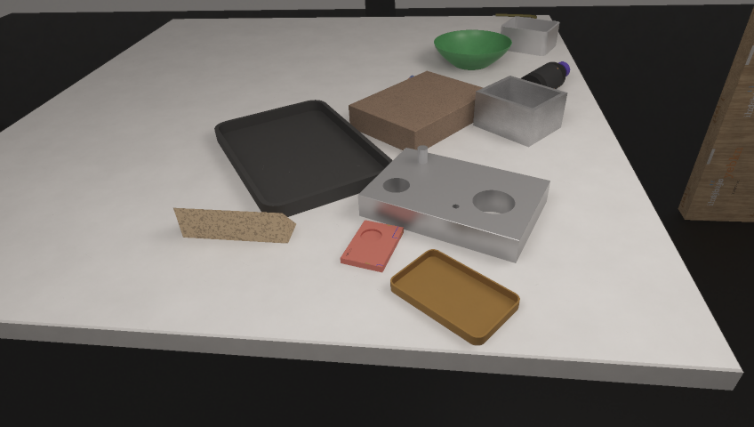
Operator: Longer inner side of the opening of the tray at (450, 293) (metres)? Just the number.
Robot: 0.116
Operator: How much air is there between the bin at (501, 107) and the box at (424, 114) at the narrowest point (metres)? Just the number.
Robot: 0.005
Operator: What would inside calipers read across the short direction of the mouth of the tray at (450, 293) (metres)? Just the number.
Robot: 0.072
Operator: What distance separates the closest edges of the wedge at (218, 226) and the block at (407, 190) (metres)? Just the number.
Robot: 0.081
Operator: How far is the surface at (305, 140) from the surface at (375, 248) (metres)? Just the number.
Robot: 0.303
